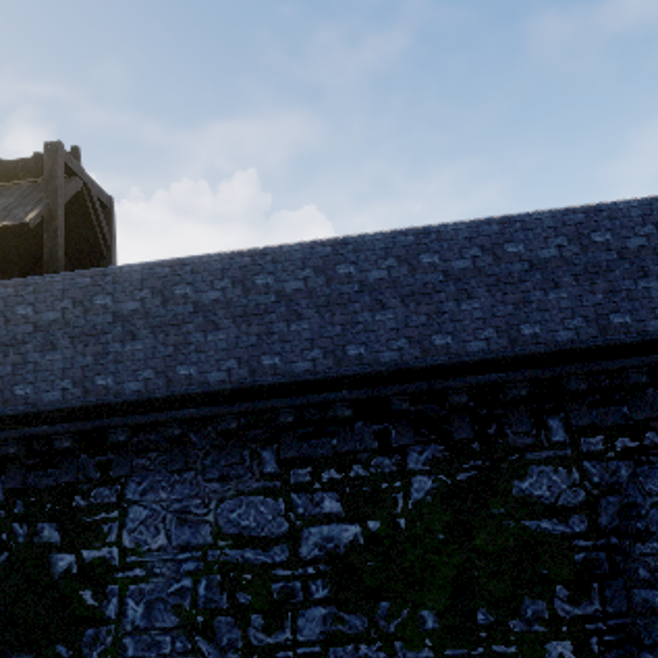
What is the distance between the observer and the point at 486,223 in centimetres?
1192

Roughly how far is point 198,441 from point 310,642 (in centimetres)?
384

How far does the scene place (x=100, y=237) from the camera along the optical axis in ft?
52.8

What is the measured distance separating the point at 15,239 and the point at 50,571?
8321 mm

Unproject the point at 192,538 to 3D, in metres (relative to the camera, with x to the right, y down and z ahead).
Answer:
(-2.38, 3.62, 11.55)

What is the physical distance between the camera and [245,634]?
1113 cm

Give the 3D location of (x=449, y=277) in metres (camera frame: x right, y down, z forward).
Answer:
(2.11, -0.93, 11.74)

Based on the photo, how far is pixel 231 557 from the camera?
37.5ft

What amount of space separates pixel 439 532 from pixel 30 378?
7683 mm

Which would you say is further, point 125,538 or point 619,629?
point 125,538

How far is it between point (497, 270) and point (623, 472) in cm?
397

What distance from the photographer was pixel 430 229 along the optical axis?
11973 millimetres

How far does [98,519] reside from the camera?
11.7 meters

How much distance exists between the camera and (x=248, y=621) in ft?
36.7

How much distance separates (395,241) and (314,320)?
2.05 meters

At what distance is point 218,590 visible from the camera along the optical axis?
11.3m

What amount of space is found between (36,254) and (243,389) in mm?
7976

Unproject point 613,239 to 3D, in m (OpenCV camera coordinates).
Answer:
(4.96, -1.57, 11.66)

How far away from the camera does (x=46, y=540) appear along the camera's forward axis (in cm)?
1173
